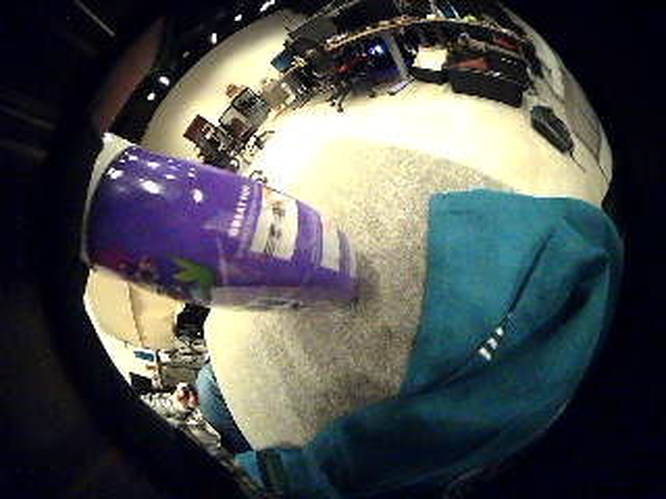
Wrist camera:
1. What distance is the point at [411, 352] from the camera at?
7.4 centimetres
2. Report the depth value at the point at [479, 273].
6.7 centimetres
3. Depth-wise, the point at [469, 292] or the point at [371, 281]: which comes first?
the point at [469, 292]
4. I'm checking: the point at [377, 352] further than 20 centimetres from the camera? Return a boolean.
false
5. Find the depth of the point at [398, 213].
11.5 centimetres
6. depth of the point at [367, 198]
13.4 centimetres
